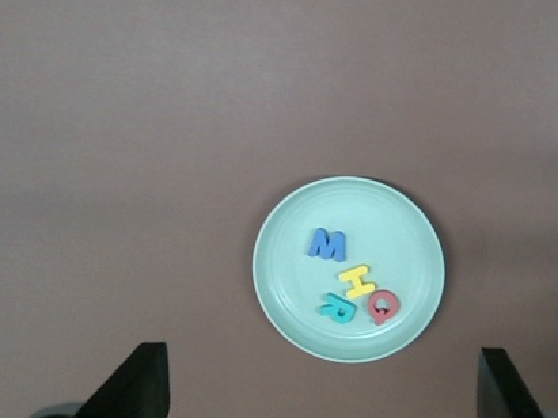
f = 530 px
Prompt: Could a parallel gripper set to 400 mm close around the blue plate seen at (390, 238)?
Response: yep

